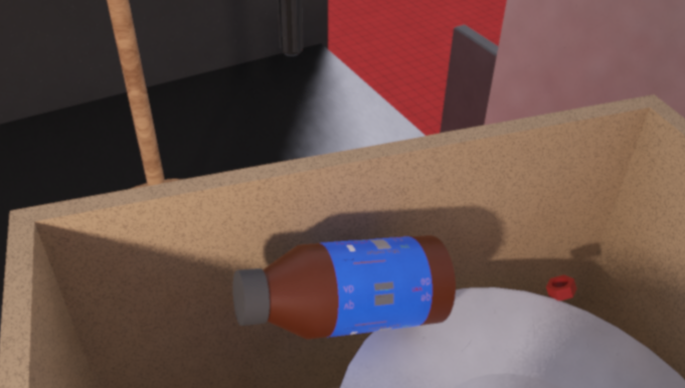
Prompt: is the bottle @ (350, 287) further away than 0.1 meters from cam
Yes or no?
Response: Yes.

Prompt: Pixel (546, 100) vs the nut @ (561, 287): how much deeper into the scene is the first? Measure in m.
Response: 0.678 meters.

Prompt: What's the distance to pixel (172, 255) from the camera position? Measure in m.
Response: 0.391 meters.

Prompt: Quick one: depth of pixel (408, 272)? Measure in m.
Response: 0.371 meters.

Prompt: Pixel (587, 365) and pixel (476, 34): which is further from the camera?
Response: Pixel (476, 34).

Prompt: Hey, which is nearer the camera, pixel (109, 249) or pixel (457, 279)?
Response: Pixel (109, 249).

